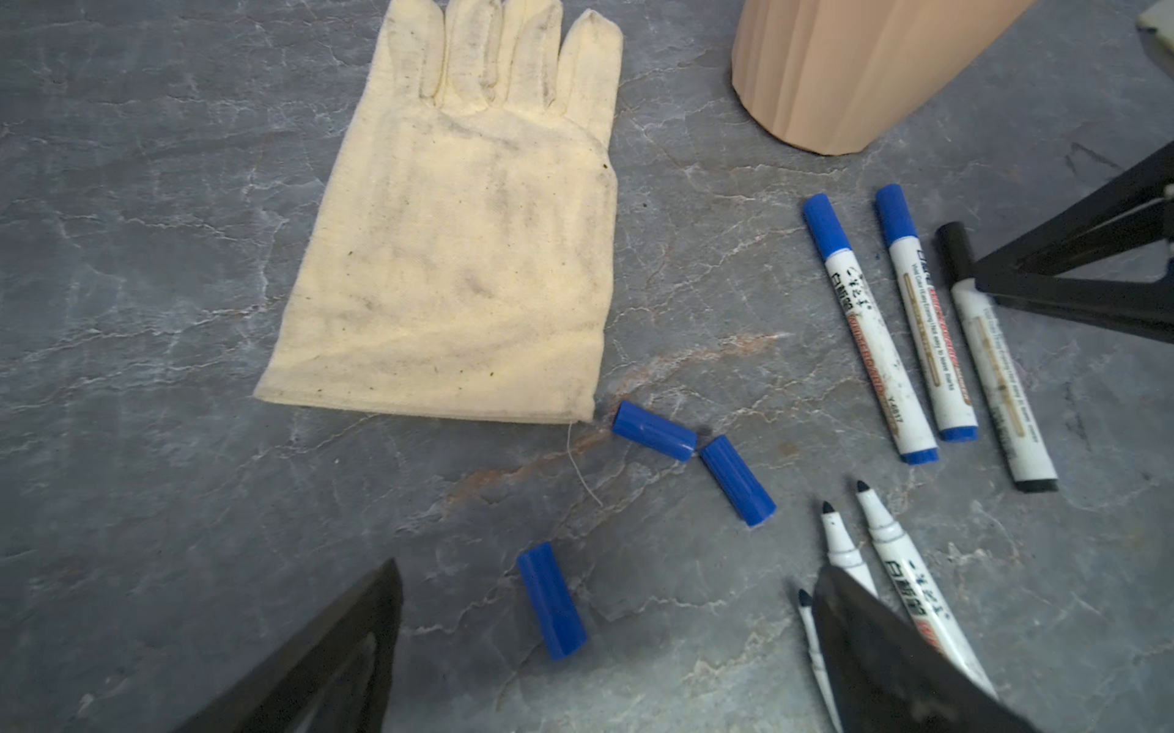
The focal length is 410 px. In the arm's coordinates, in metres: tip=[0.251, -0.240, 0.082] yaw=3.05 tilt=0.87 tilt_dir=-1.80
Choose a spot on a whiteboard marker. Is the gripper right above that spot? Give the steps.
Whiteboard marker: pixel (1033, 471)
Where the gripper would land: (564, 579)
Offset right in the picture ≈ 0.215 m
Offset up in the picture ≈ 0.037 m
Picture right, in the arm's axes = (cos(yaw), sin(yaw)) = (cos(3.05), sin(3.05)) = (-0.996, 0.091)
Picture up, in the arm's axes = (-sin(yaw), cos(yaw)) = (-0.091, -0.996)
Move = offset right * picture right + offset up * picture up = 0.215 * (-0.996, 0.091) + 0.037 * (-0.091, -0.996) = (-0.218, -0.017) m
Goal = tip + move = (0.251, -0.240) + (-0.218, -0.017) = (0.033, -0.257) m
Length of the move = sqrt((-0.218)^2 + (-0.017)^2) = 0.219 m
Lined up (within 0.02 m)? 0.219 >= 0.02, so no
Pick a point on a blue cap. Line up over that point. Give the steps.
Blue cap: pixel (564, 634)
Where the gripper would land: (564, 579)
Offset right in the picture ≈ -0.001 m
Offset up in the picture ≈ -0.016 m
Picture right, in the arm's axes = (cos(yaw), sin(yaw)) = (cos(3.05), sin(3.05)) = (-0.996, 0.091)
Picture up, in the arm's axes = (-sin(yaw), cos(yaw)) = (-0.091, -0.996)
Move = offset right * picture right + offset up * picture up = -0.001 * (-0.996, 0.091) + (-0.016) * (-0.091, -0.996) = (0.002, 0.016) m
Goal = tip + move = (0.251, -0.240) + (0.002, 0.016) = (0.253, -0.224) m
Length of the move = sqrt(0.002^2 + 0.016^2) = 0.016 m
Lined up already (within 0.02 m)? 0.016 < 0.02, so yes
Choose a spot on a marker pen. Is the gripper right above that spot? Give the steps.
Marker pen: pixel (911, 431)
Where the gripper would land: (564, 579)
Offset right in the picture ≈ 0.155 m
Offset up in the picture ≈ 0.053 m
Picture right, in the arm's axes = (cos(yaw), sin(yaw)) = (cos(3.05), sin(3.05)) = (-0.996, 0.091)
Picture up, in the arm's axes = (-sin(yaw), cos(yaw)) = (-0.091, -0.996)
Move = offset right * picture right + offset up * picture up = 0.155 * (-0.996, 0.091) + 0.053 * (-0.091, -0.996) = (-0.159, -0.039) m
Goal = tip + move = (0.251, -0.240) + (-0.159, -0.039) = (0.092, -0.279) m
Length of the move = sqrt((-0.159)^2 + (-0.039)^2) = 0.164 m
Lined up (within 0.02 m)? 0.164 >= 0.02, so no
